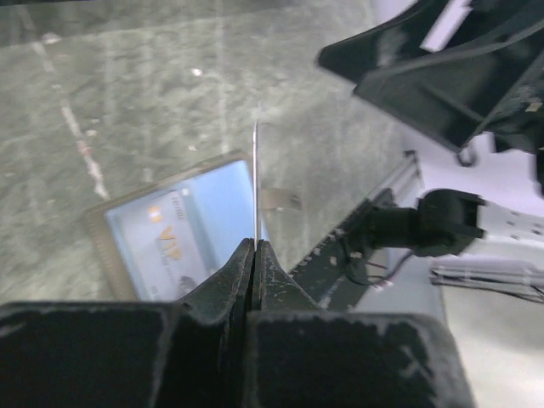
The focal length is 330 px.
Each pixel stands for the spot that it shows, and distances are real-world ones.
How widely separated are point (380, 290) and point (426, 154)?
1.107 ft

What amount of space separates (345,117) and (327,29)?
126 mm

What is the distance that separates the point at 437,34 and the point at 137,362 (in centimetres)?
74.4

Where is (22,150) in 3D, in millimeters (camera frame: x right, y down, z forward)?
(-144, -33, 191)

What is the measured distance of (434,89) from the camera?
195 millimetres

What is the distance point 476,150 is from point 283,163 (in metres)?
0.486

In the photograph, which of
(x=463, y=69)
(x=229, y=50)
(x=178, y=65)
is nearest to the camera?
(x=463, y=69)

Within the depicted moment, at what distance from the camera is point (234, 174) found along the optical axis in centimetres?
30.2

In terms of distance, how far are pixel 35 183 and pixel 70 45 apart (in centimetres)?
9.3

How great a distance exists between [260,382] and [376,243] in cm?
51.5

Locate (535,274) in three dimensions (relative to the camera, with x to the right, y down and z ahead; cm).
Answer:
(52.9, 13.8, 65.8)

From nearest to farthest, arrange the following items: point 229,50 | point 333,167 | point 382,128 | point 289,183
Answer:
point 229,50
point 289,183
point 333,167
point 382,128

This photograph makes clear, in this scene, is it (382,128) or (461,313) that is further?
(461,313)

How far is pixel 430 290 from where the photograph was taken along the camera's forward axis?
0.787m

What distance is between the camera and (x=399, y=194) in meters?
0.647

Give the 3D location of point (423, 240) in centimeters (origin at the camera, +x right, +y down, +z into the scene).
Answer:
(20.8, 4.8, 45.2)

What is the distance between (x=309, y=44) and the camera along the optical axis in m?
0.433

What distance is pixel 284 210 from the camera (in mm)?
374

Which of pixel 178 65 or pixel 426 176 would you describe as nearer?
pixel 178 65

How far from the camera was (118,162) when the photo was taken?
0.234 m

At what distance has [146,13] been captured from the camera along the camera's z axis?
256 millimetres

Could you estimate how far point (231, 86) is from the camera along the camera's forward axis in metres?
0.321

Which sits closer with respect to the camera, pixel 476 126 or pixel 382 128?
pixel 476 126
